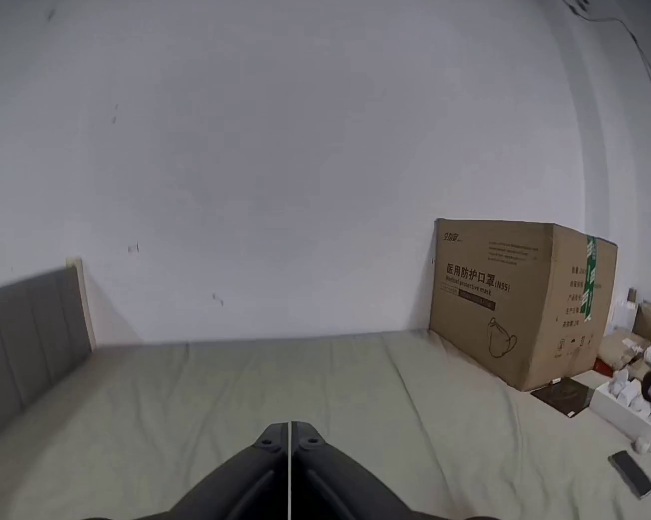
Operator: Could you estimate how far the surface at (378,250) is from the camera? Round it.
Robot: 46 inches
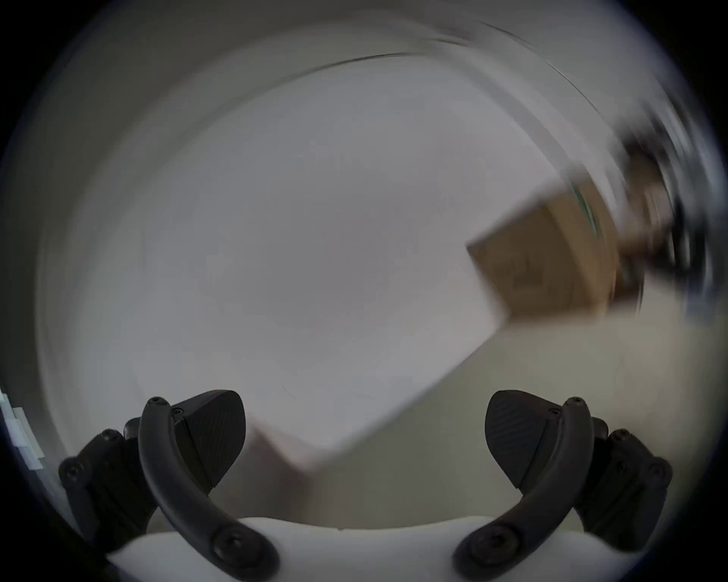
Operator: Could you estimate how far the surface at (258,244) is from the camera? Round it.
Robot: 45 inches
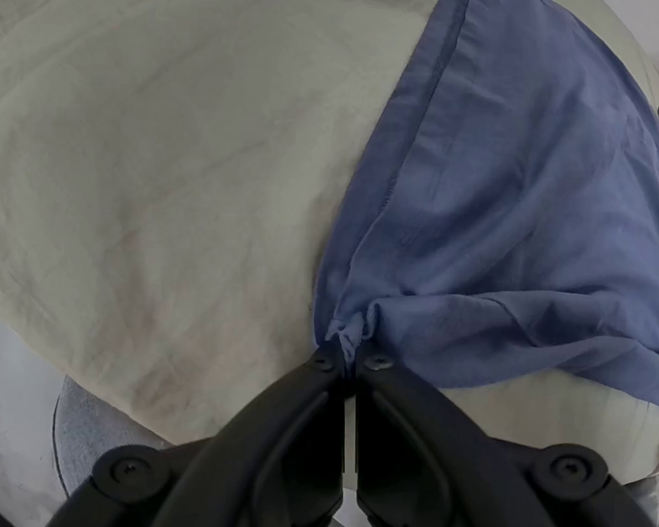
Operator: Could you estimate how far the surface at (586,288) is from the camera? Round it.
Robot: 6 inches
